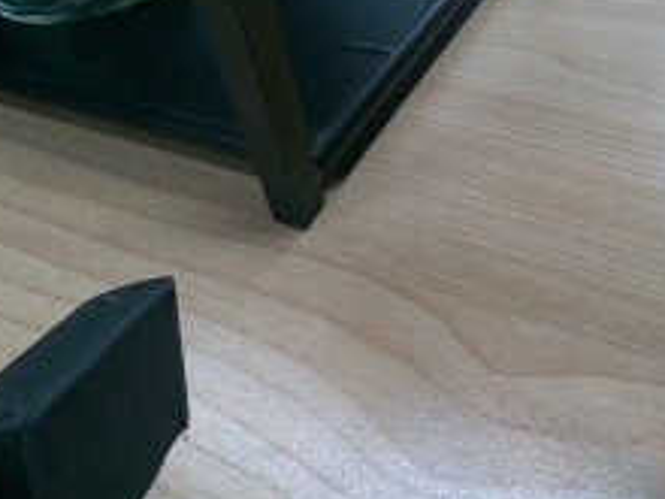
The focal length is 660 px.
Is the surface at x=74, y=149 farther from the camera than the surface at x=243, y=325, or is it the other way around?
The surface at x=74, y=149
